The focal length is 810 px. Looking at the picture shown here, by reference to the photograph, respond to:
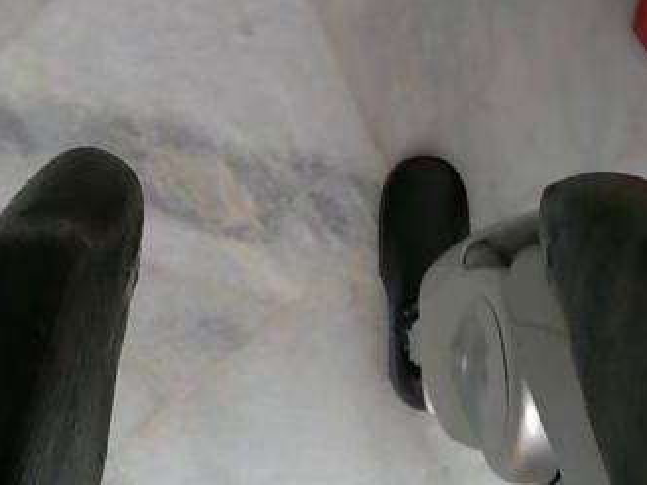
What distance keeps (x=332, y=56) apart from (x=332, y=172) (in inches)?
3.70

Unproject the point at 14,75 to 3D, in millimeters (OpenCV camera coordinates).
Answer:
(-262, -140, 650)

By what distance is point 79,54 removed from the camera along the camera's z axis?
2.113 feet

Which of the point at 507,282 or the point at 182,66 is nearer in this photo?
the point at 507,282

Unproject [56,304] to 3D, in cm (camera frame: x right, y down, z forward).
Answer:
(-2.3, 0.5, 6.8)

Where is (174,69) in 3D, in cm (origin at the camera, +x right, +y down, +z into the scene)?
(-12.4, -14.2, 64.1)

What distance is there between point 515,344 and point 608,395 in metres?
0.208

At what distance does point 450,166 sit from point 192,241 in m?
0.219

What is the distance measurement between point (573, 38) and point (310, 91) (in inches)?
8.31

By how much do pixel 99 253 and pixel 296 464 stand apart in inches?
24.60

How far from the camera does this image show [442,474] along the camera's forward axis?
0.671 metres

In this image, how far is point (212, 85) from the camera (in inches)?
25.26

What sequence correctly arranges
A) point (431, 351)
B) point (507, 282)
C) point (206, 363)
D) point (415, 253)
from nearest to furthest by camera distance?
point (507, 282) < point (431, 351) < point (415, 253) < point (206, 363)

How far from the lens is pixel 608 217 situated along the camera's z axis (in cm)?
8.9

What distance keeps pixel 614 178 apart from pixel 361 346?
0.571m

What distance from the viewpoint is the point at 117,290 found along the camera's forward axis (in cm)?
9.0

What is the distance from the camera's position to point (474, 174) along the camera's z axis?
0.640 m

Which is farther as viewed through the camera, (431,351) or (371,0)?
(371,0)

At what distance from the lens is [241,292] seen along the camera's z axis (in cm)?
66.1

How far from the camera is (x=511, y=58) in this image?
0.626 metres

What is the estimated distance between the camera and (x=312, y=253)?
0.654 metres

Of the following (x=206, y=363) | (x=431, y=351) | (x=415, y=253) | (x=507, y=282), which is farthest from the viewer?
(x=206, y=363)
